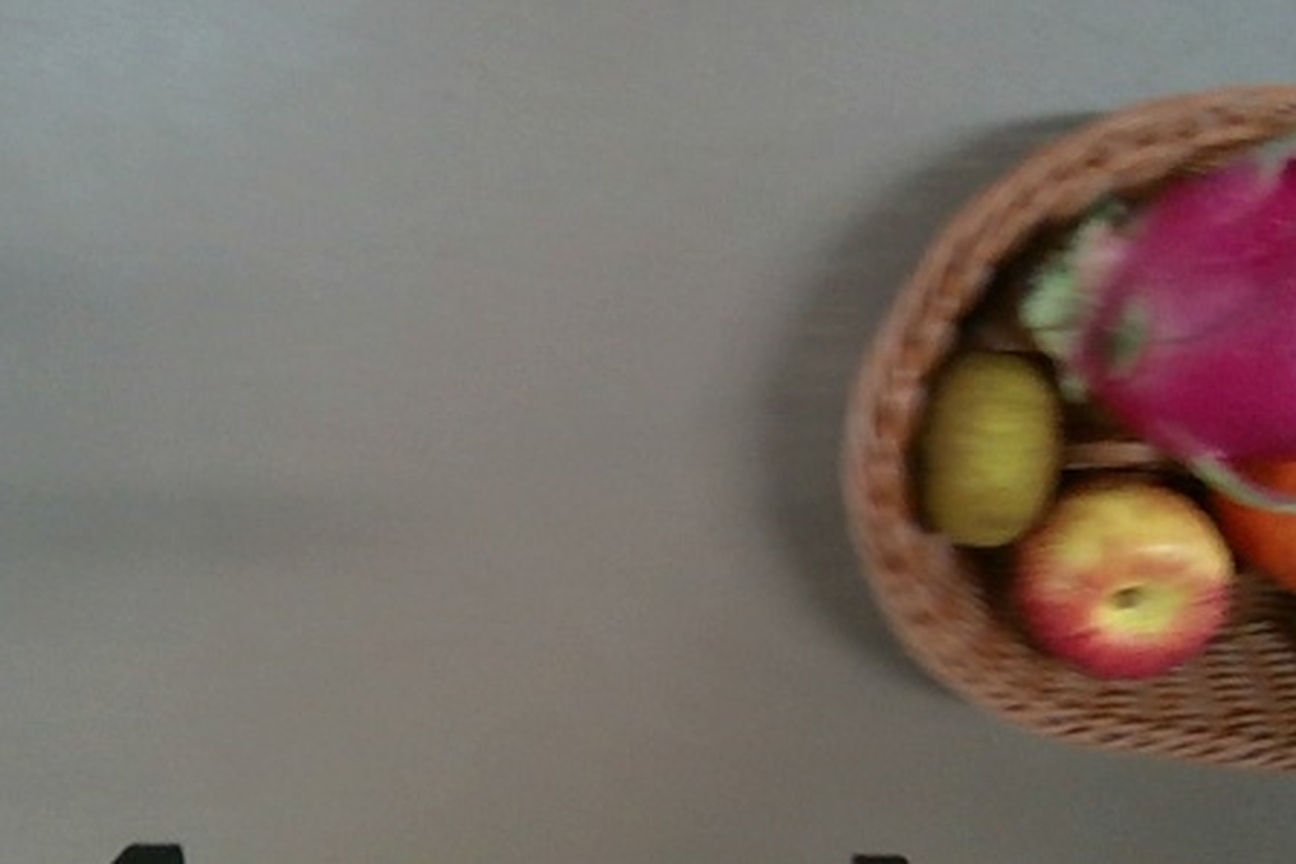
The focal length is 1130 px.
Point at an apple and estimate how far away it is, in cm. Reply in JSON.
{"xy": [1123, 575], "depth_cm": 39.1}
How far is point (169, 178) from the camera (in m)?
0.449
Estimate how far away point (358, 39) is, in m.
0.428
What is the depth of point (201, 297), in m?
0.462
